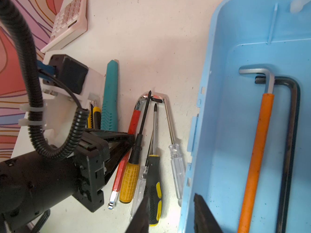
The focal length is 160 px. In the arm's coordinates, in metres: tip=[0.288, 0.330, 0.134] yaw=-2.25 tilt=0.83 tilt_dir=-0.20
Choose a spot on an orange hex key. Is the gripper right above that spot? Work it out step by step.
Orange hex key: pixel (255, 164)
Where the gripper would land: (199, 186)
Offset right in the image ≈ 0.052 m
Offset up in the image ≈ 0.019 m
Image right, in the arm's axes = (cos(yaw), sin(yaw)) = (cos(-2.25), sin(-2.25)) = (-0.628, -0.778)
Image up, in the arm's axes = (-sin(yaw), cos(yaw)) = (0.778, -0.628)
Move = offset right · image right + offset up · image up = 0.052 · (-0.628, -0.778) + 0.019 · (0.778, -0.628) = (-0.018, -0.052) m
Goal = tip + move = (0.288, 0.330) + (-0.018, -0.052) = (0.270, 0.278) m
Length of the move = √((-0.018)² + (-0.052)²) = 0.055 m
Lined up (within 0.02 m)? 0.055 ≥ 0.02, so no
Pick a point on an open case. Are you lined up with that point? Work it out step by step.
Open case: pixel (215, 36)
Where the gripper would land: (199, 186)
Offset right in the image ≈ 0.029 m
Offset up in the image ≈ 0.136 m
Image right, in the arm's axes = (cos(yaw), sin(yaw)) = (cos(-2.25), sin(-2.25)) = (-0.628, -0.778)
Image up, in the arm's axes = (-sin(yaw), cos(yaw)) = (0.778, -0.628)
Move = offset right · image right + offset up · image up = 0.029 · (-0.628, -0.778) + 0.136 · (0.778, -0.628) = (0.088, -0.108) m
Goal = tip + move = (0.288, 0.330) + (0.088, -0.108) = (0.376, 0.222) m
Length of the move = √(0.088² + (-0.108)²) = 0.139 m
Lined up (within 0.02 m)? 0.139 ≥ 0.02, so no
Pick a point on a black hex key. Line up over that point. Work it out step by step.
Black hex key: pixel (290, 169)
Where the gripper would land: (199, 186)
Offset right in the image ≈ 0.083 m
Offset up in the image ≈ 0.015 m
Image right, in the arm's axes = (cos(yaw), sin(yaw)) = (cos(-2.25), sin(-2.25)) = (-0.628, -0.778)
Image up, in the arm's axes = (-sin(yaw), cos(yaw)) = (0.778, -0.628)
Move = offset right · image right + offset up · image up = 0.083 · (-0.628, -0.778) + 0.015 · (0.778, -0.628) = (-0.040, -0.074) m
Goal = tip + move = (0.288, 0.330) + (-0.040, -0.074) = (0.248, 0.256) m
Length of the move = √((-0.040)² + (-0.074)²) = 0.084 m
Lined up to begin with (within 0.02 m)? 0.084 ≥ 0.02, so no
